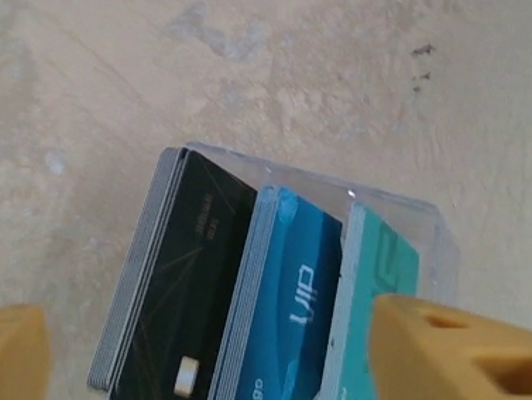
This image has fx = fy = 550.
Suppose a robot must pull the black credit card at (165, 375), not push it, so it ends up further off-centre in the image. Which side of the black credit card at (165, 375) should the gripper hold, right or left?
left
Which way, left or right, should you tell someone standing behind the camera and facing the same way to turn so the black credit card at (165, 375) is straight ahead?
left
